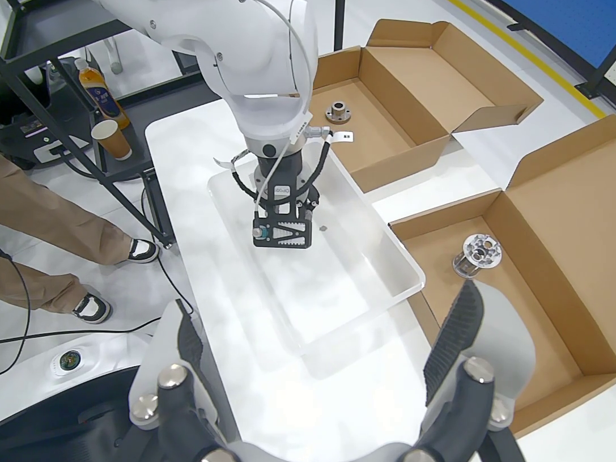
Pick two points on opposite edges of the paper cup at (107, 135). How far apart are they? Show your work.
Real size ≈ 11.7 cm
Endpoints: (100, 122), (121, 160)
Apparent size = sqrt((121 - 100)^2 + (160 - 122)^2) = 43 px
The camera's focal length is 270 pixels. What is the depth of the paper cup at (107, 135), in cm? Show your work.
Distance = focal length * real size / apparent size = 270 * 11.7 / 43 = 73.5 cm
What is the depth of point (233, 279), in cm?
43.8
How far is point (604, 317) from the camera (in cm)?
35.3
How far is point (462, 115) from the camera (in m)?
0.53
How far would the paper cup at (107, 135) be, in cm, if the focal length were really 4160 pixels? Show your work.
Distance = focal length * real size / apparent size = 4160 * 11.7 / 43 = 1131.9 cm
